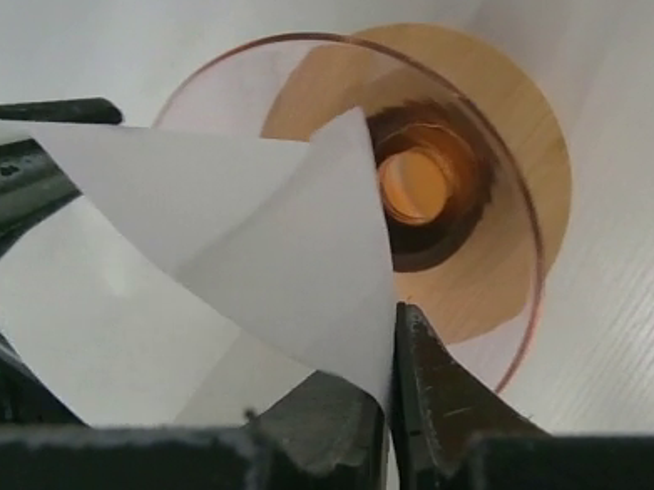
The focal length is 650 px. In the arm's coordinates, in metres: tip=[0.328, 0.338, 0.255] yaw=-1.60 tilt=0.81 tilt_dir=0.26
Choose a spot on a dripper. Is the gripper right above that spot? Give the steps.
Dripper: at (537, 273)
Where the gripper would land: (469, 248)
Error right in the picture ≈ 0.027 m
Error up in the picture ≈ -0.008 m
Picture right, in the arm's axes = (cos(yaw), sin(yaw)) = (cos(-1.60), sin(-1.60)) = (-0.029, -1.000)
Picture up, in the arm's axes = (-sin(yaw), cos(yaw)) = (1.000, -0.029)
Move = error right · picture right + error up · picture up = 0.027 · (-0.029, -1.000) + (-0.008) · (1.000, -0.029) = (-0.009, -0.027) m
New position = tip + move = (0.328, 0.338) + (-0.009, -0.027) = (0.319, 0.311) m
Length of the move = √((-0.009)² + (-0.027)²) = 0.028 m
Lined up (within 0.02 m)? 0.028 ≥ 0.02, so no
